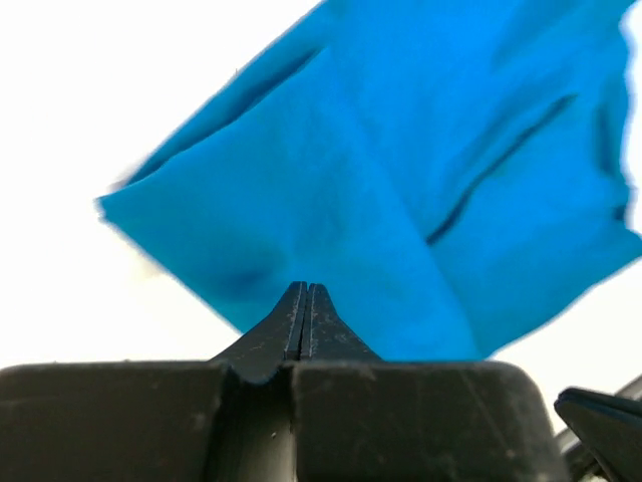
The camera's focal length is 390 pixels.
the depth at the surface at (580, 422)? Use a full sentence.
The surface at (580, 422) appears at a camera distance of 206 millimeters.
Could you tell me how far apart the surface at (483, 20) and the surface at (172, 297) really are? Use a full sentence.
The estimated distance from the surface at (172, 297) to the surface at (483, 20) is 189 millimeters.
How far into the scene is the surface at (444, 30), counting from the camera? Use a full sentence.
The picture puts the surface at (444, 30) at a depth of 173 millimeters.
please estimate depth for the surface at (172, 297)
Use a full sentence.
Looking through the camera, the surface at (172, 297) is about 171 millimeters away.
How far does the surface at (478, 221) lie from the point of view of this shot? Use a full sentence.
From where the picture was taken, the surface at (478, 221) is about 224 millimeters away.
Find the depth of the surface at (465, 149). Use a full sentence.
The z-distance from the camera to the surface at (465, 149) is 204 millimeters.
